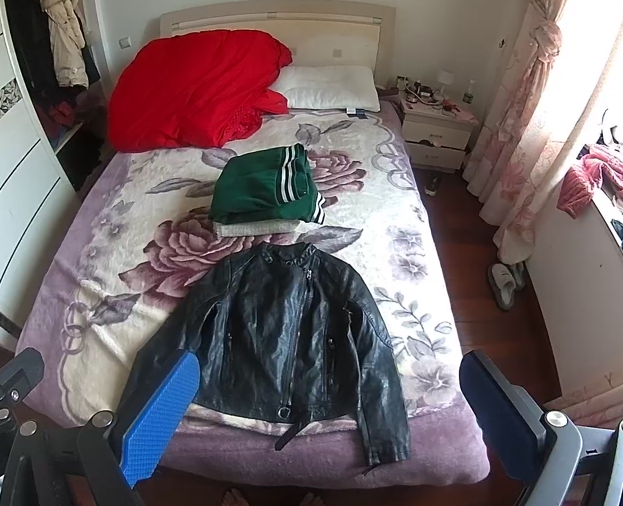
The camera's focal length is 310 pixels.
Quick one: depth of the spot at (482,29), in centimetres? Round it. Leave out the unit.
133
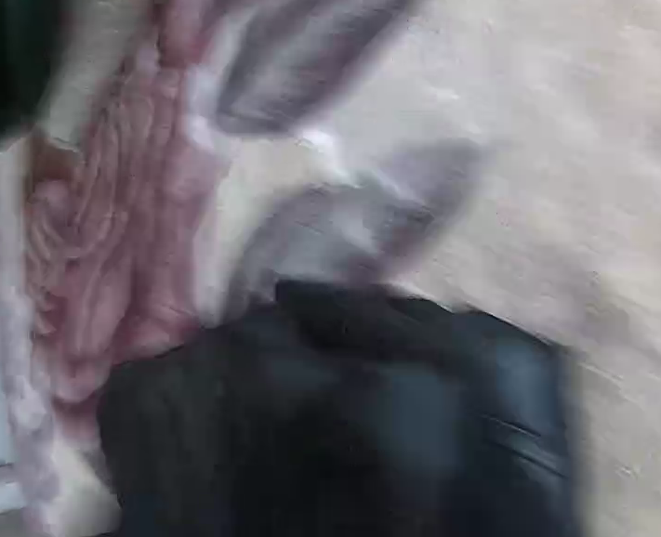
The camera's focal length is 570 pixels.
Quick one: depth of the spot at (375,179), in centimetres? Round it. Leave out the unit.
30
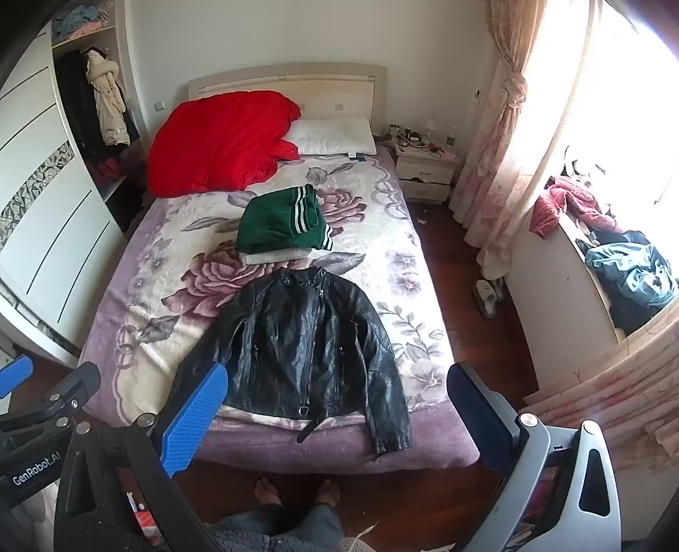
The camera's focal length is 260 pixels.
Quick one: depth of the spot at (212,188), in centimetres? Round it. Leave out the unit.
128
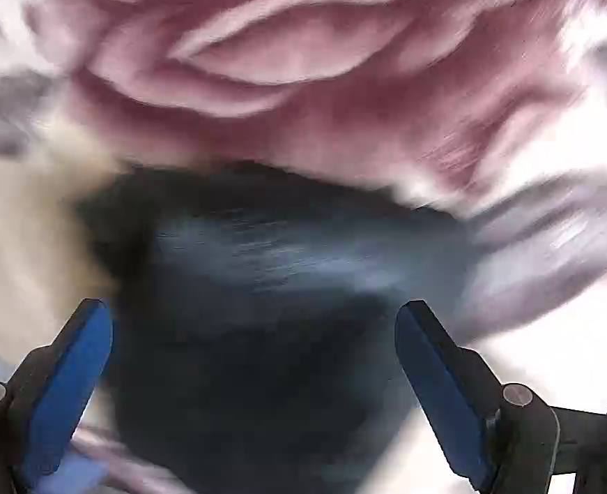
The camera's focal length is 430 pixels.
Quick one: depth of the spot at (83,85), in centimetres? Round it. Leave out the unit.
42
